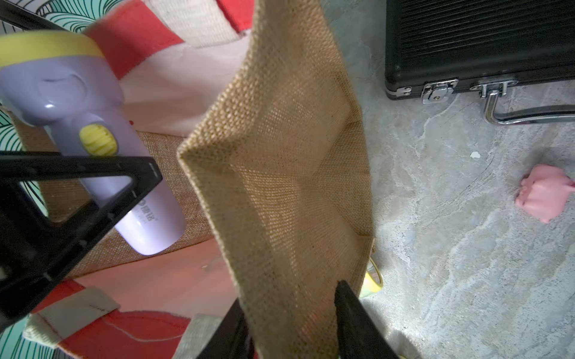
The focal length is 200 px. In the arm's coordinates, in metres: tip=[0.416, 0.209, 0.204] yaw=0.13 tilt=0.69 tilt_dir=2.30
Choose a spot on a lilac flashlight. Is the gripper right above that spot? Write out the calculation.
Lilac flashlight: at (93, 139)
Going straight down, the gripper lands at: (355, 230)
Gap right in the image ≈ -0.108 m
Gap up in the image ≈ 0.071 m
Image right, in the arm's axes = (cos(yaw), sin(yaw)) = (cos(0.13), sin(0.13)) = (0.992, 0.130)
Image up, in the arm's axes = (-sin(yaw), cos(yaw)) = (-0.130, 0.992)
Move = gap right × image right + gap up × image up = -0.108 × (0.992, 0.130) + 0.071 × (-0.130, 0.992) = (-0.116, 0.056) m
Goal = tip + move = (0.416, 0.209) + (-0.116, 0.056) = (0.300, 0.265) m
Distance to move = √((-0.116)² + 0.056²) = 0.129 m
Lined up (within 0.02 m)? 0.129 ≥ 0.02, so no
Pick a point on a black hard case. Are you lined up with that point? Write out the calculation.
Black hard case: at (482, 41)
Going straight down, the gripper lands at: (355, 230)
Gap right in the image ≈ 0.124 m
Gap up in the image ≈ 0.174 m
Image right, in the arm's axes = (cos(yaw), sin(yaw)) = (cos(0.13), sin(0.13)) = (0.992, 0.130)
Image up, in the arm's axes = (-sin(yaw), cos(yaw)) = (-0.130, 0.992)
Move = gap right × image right + gap up × image up = 0.124 × (0.992, 0.130) + 0.174 × (-0.130, 0.992) = (0.100, 0.189) m
Goal = tip + move = (0.416, 0.209) + (0.100, 0.189) = (0.516, 0.398) m
Distance to move = √(0.100² + 0.189²) = 0.214 m
Lined up (within 0.02 m)? 0.214 ≥ 0.02, so no
